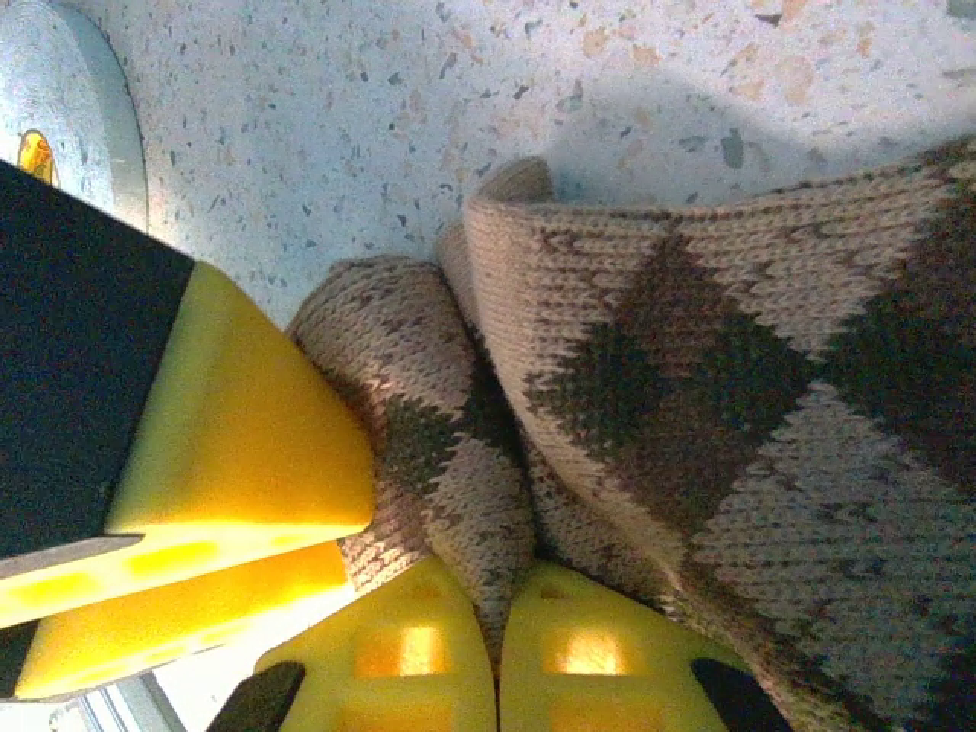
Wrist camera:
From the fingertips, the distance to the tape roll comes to 20.4 cm.
